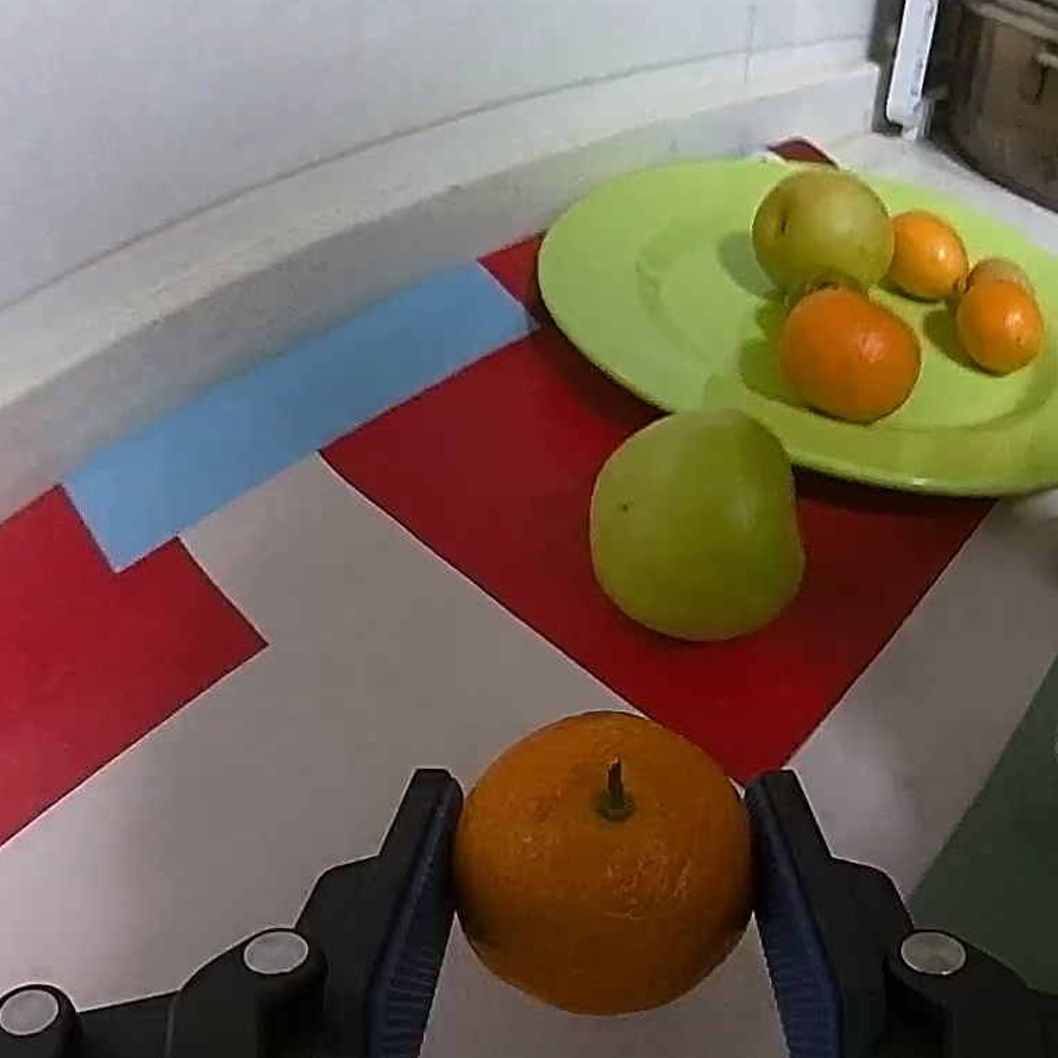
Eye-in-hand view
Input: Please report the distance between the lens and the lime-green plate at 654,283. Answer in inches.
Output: 11.3 in
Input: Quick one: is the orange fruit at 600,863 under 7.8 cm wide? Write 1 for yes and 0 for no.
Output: 1
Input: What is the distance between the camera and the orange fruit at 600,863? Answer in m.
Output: 0.095 m
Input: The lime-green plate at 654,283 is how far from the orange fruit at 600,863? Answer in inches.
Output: 9.3 in
